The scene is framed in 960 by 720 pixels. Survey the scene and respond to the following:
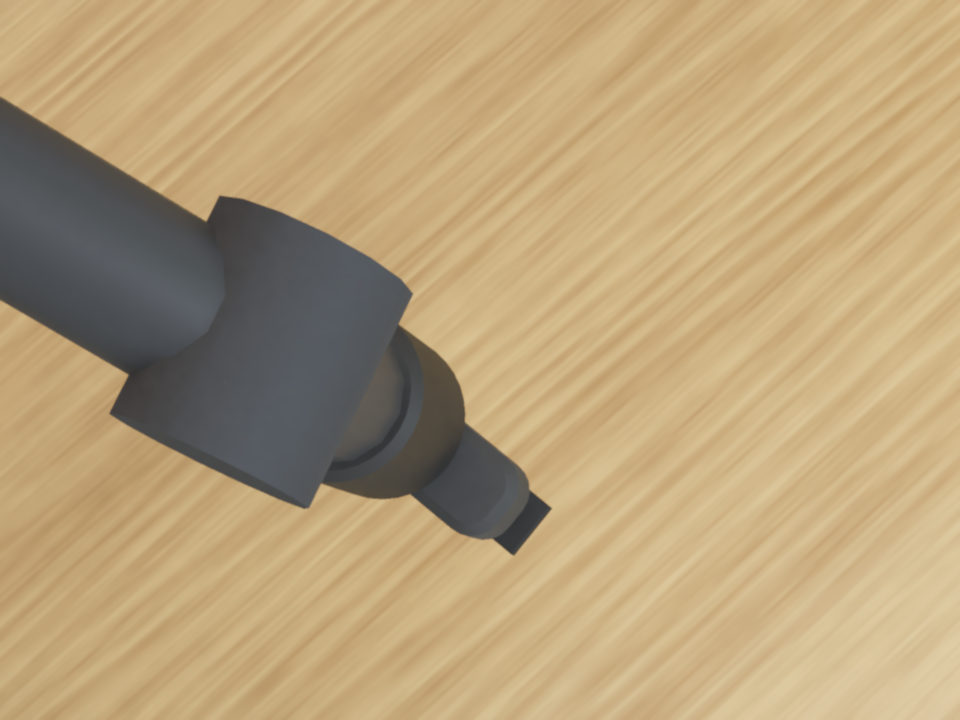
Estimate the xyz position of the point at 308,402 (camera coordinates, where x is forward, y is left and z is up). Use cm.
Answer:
(48.5, 4.0, -1.0)

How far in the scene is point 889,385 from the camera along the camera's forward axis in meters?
0.88

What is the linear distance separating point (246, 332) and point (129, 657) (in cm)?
41.1

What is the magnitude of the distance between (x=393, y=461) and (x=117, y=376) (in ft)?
1.09

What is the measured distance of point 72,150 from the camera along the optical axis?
48.3 centimetres

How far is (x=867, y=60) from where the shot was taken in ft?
2.97

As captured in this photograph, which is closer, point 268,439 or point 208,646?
point 268,439

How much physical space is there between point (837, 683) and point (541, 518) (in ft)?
0.82

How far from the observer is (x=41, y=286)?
0.48 meters

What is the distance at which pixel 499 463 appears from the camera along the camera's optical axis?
636mm

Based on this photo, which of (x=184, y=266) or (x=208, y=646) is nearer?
(x=184, y=266)

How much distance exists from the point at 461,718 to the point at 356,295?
403mm

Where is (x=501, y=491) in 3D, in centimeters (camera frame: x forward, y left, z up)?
(63.4, -0.6, -4.0)

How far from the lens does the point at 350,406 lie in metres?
0.50

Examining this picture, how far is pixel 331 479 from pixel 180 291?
10.8 cm

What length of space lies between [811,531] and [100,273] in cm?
46.1

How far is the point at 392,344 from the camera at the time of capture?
0.57 m

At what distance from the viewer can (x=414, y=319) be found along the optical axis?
885mm

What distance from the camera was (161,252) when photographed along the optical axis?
1.576 ft

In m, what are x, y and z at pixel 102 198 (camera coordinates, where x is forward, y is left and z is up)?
(0.479, 0.086, 0.037)
